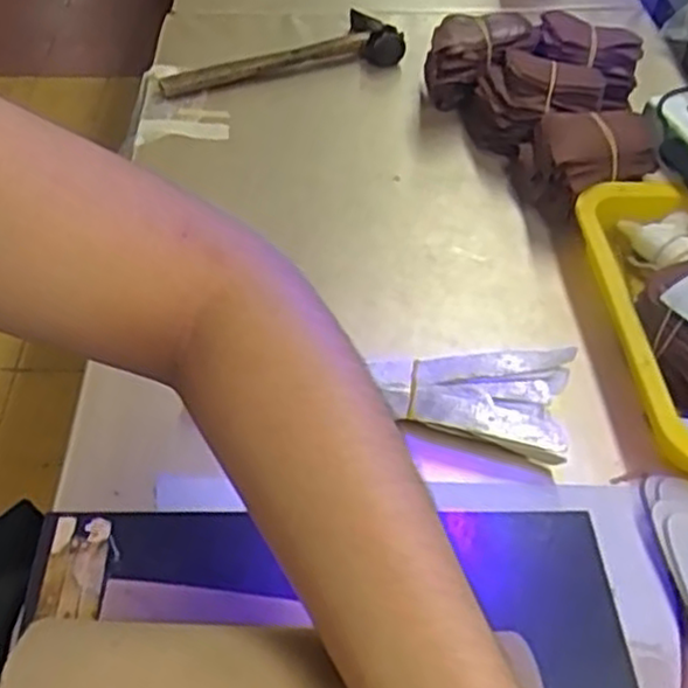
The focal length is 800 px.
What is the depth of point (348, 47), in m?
0.81
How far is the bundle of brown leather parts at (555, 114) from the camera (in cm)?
71.1
